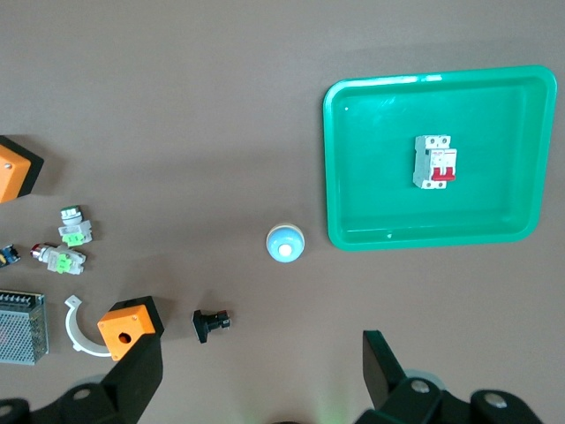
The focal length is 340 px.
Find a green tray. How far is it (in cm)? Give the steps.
Position in the image: (495, 112)
Edge pixels: (326, 166), (548, 151)
Span in the image = √((548 − 326)² + (166 − 151)²) = 223 px
True span ≈ 33.5 cm
Distance = focal length × true span ÷ span in the image = 340 × 33.5 ÷ 223 = 51.1 cm
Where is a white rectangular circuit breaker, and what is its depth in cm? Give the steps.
Position in the image: (436, 158)
Edge pixels: (434, 135), (434, 188)
Span in the image = 188 − 135 = 53 px
True span ≈ 7.8 cm
Distance = focal length × true span ÷ span in the image = 340 × 7.8 ÷ 53 = 50.0 cm
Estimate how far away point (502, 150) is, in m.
0.536
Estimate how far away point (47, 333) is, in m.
0.647
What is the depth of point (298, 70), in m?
0.510
